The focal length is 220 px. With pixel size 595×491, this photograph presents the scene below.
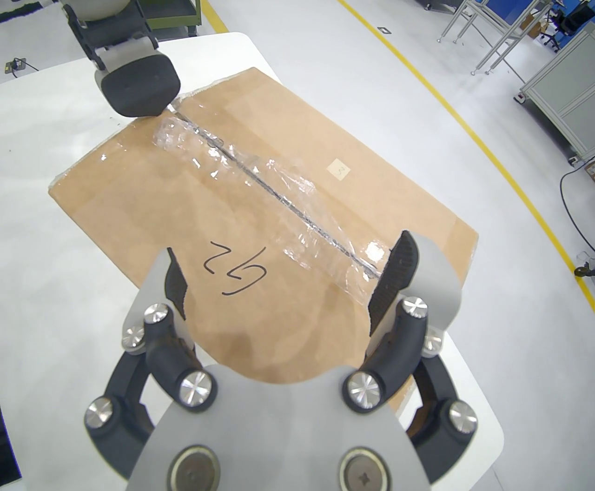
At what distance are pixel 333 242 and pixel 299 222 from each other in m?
0.032

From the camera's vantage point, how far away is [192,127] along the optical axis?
0.201m

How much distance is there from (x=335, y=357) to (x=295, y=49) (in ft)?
6.326

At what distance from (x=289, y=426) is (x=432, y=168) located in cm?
160.3

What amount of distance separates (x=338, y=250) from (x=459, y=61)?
2.832 metres

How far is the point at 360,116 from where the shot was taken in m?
1.356

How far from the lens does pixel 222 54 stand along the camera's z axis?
0.485m

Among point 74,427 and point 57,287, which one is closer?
point 74,427

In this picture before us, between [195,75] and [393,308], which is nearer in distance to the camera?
[393,308]

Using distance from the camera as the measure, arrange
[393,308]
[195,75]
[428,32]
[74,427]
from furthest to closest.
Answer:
[428,32] > [195,75] > [74,427] > [393,308]

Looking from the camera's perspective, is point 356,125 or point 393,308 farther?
point 356,125

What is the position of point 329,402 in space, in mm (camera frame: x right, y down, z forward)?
(10, 42, 54)

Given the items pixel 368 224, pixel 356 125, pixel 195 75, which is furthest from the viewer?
pixel 356 125

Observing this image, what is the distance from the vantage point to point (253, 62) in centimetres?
49.4

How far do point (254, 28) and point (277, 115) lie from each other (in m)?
1.885

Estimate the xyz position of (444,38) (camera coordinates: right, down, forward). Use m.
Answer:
(1.547, -1.969, 2.014)

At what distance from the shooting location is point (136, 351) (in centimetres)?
7.3

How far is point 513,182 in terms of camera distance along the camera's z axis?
142.4cm

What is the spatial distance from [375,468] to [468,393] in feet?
1.403

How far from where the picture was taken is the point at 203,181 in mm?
181

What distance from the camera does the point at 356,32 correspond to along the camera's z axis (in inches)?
67.73

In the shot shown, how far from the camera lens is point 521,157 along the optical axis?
153.8 cm

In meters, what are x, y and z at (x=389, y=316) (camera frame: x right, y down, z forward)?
(0.035, 0.029, 0.077)
